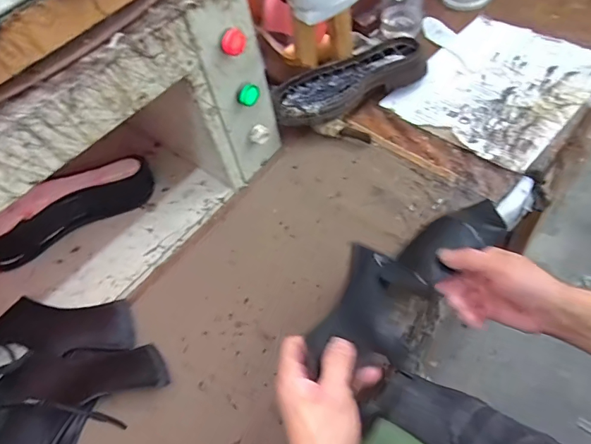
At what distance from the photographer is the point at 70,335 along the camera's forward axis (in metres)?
0.536

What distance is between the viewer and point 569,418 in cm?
103.8

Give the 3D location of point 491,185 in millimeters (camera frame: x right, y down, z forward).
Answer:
(259, -49, 582)

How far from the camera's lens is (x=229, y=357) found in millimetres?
509

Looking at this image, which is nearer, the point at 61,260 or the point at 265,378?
the point at 265,378

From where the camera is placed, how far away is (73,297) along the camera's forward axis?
0.566m

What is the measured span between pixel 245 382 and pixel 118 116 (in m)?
0.308

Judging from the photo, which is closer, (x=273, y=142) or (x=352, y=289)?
(x=352, y=289)

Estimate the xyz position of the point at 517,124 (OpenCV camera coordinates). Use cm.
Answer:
(31.6, -13.9, 62.3)

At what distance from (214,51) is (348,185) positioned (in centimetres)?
25.4

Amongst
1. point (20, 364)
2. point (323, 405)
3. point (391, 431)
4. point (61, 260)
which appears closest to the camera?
point (323, 405)

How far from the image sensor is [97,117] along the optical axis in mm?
411

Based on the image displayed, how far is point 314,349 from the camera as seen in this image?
0.393 m

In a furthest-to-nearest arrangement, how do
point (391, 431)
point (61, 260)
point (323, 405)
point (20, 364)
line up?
point (61, 260) > point (20, 364) > point (391, 431) > point (323, 405)

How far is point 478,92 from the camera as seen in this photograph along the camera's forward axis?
0.673 m

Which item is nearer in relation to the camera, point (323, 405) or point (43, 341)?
point (323, 405)

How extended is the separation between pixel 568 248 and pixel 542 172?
2.548 feet

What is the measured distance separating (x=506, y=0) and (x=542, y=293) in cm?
57.2

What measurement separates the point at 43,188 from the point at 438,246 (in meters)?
0.532

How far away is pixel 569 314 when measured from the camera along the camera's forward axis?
42.6cm

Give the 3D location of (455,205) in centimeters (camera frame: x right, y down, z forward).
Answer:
(20.7, -2.2, 57.4)

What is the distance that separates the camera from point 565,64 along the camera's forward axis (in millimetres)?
671

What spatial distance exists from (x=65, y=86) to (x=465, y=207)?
0.468 meters
